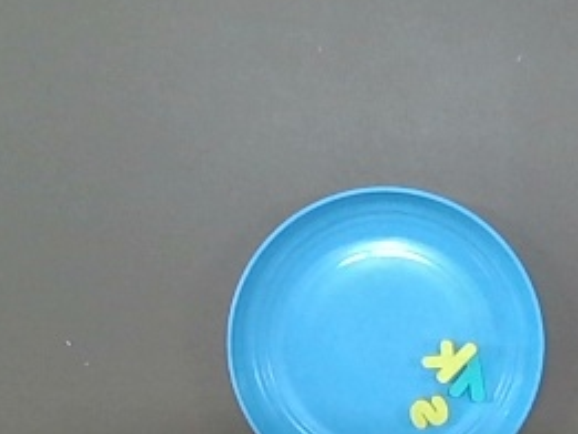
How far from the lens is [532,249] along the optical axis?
1.766 feet

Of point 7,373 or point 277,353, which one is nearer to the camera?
point 277,353

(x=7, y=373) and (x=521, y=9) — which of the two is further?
(x=7, y=373)

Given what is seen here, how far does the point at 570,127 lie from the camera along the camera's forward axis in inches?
21.15

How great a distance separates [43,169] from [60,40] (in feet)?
0.266

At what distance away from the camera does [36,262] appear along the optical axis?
0.583 m

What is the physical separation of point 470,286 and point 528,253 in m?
0.044

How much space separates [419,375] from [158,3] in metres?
0.285

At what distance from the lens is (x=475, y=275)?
0.534 metres

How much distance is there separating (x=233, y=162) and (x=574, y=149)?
217mm

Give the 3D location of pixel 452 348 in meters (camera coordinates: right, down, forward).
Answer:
(0.103, 0.083, 0.531)

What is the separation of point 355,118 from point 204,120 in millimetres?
95

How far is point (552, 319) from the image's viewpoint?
1.755 ft

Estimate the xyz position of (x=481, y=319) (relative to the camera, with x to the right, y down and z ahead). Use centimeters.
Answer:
(12.2, 6.5, 53.3)

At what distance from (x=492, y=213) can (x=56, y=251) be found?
28.2cm

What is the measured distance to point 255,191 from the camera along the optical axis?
1.852 ft

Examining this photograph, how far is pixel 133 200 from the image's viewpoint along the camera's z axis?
575mm

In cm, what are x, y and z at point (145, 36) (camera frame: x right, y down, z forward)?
(-8.7, -11.1, 57.6)

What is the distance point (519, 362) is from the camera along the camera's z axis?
52.0 cm

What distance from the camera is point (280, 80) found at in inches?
22.20
